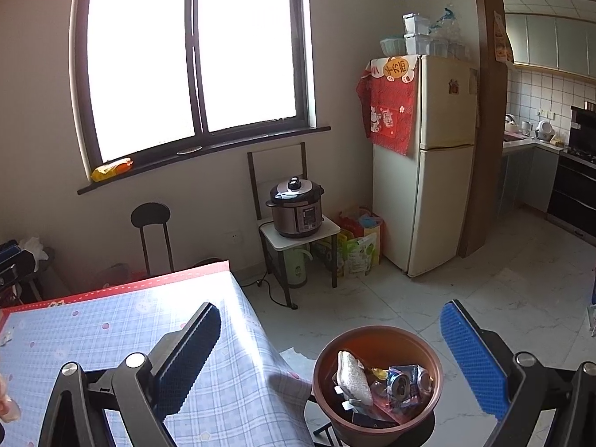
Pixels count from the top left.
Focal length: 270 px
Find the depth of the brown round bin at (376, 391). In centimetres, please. The brown round bin at (376, 391) sits about 47.0 centimetres away.
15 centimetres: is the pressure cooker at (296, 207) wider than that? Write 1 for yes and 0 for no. 1
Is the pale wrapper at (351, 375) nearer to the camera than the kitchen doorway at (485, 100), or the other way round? Looks like the pale wrapper.
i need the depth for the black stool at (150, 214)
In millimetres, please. I'd say 1178 millimetres.
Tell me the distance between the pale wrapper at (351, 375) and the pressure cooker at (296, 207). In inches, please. Just about 39.3 inches.
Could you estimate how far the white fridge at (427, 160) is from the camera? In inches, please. 53.4 inches, roughly.
